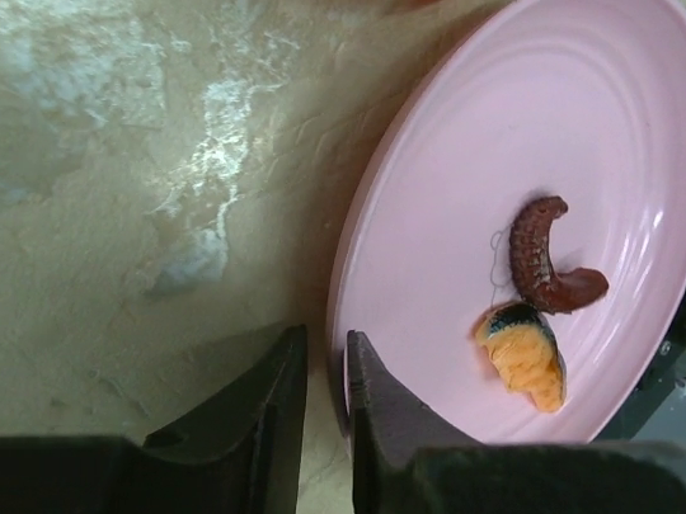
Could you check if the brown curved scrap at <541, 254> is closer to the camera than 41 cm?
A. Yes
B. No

A

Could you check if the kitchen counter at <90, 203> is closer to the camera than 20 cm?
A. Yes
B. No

A

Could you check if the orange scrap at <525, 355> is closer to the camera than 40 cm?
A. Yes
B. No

A

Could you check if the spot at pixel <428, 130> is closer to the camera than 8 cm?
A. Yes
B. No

B

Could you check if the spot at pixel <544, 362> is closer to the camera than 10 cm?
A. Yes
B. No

B

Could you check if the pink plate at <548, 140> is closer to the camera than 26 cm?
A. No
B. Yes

B

